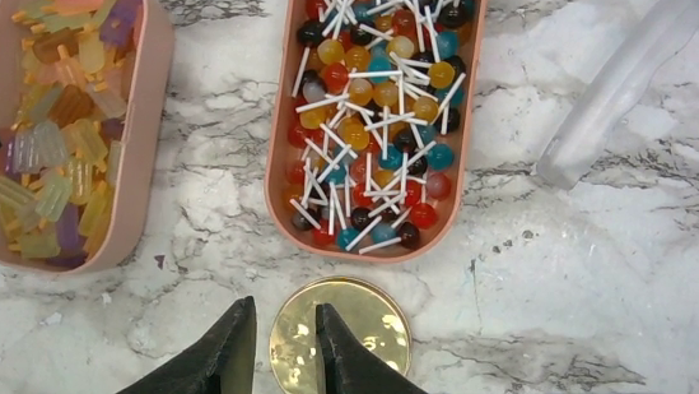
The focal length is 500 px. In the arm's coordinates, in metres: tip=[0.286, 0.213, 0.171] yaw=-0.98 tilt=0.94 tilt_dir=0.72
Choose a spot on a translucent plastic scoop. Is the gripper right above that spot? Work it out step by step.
Translucent plastic scoop: at (676, 17)
Going straight down, the gripper lands at: (340, 296)
Gap right in the picture ≈ 0.174 m
Gap up in the picture ≈ 0.137 m
Picture right, in the arm's axes = (cos(yaw), sin(yaw)) = (cos(-0.98), sin(-0.98)) = (0.557, -0.830)
Picture up, in the arm's axes = (-sin(yaw), cos(yaw)) = (0.830, 0.557)
Move = gap right · picture right + gap up · picture up = 0.174 · (0.557, -0.830) + 0.137 · (0.830, 0.557) = (0.211, -0.068) m
Target = tip + move = (0.286, 0.213) + (0.211, -0.068) = (0.497, 0.145) m
Distance to move = √(0.211² + (-0.068)²) = 0.222 m
Lined up (within 0.02 m)? 0.222 ≥ 0.02, so no
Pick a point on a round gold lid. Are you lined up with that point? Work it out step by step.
Round gold lid: at (373, 316)
Going straight down, the gripper lands at: (340, 296)
Gap right in the picture ≈ 0.019 m
Gap up in the picture ≈ -0.011 m
Picture right, in the arm's axes = (cos(yaw), sin(yaw)) = (cos(-0.98), sin(-0.98)) = (0.557, -0.830)
Picture up, in the arm's axes = (-sin(yaw), cos(yaw)) = (0.830, 0.557)
Move = gap right · picture right + gap up · picture up = 0.019 · (0.557, -0.830) + (-0.011) · (0.830, 0.557) = (0.001, -0.022) m
Target = tip + move = (0.286, 0.213) + (0.001, -0.022) = (0.287, 0.191) m
Distance to move = √(0.001² + (-0.022)²) = 0.022 m
Lined up (within 0.02 m)? 0.022 ≥ 0.02, so no
